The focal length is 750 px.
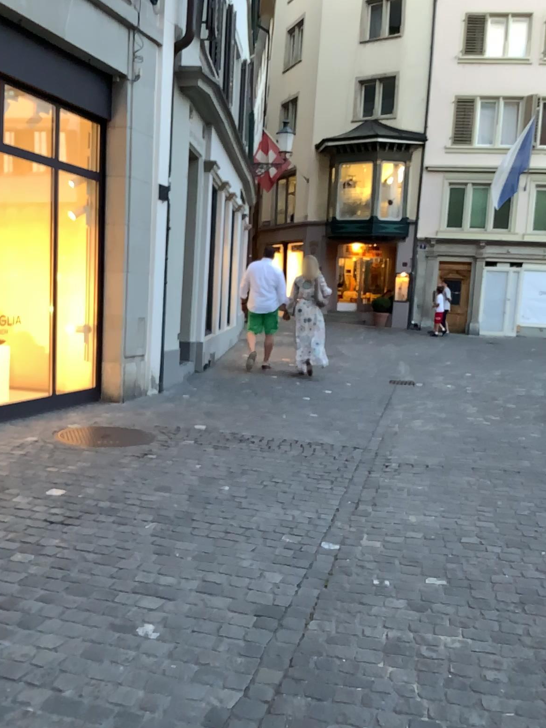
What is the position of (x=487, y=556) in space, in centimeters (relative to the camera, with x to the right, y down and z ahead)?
(103, 93, 358)

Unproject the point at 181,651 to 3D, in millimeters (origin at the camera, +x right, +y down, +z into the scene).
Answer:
(-313, 993, 2572)

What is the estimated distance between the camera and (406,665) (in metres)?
2.53

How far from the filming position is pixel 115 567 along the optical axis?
3250mm

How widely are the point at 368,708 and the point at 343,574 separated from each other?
3.50 ft

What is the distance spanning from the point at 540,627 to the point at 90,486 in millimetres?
2613

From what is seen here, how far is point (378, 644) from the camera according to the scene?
268cm

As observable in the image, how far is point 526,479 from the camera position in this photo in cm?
496

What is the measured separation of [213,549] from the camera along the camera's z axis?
11.6 ft

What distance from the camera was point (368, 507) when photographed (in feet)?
14.3

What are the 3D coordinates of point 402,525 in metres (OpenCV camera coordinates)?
(0.71, 0.88, 4.04)

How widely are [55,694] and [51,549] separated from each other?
119 centimetres

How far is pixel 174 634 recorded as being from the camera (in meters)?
2.69

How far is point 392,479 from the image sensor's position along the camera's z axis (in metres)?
4.96

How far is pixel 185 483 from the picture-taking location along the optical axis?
4.62 m
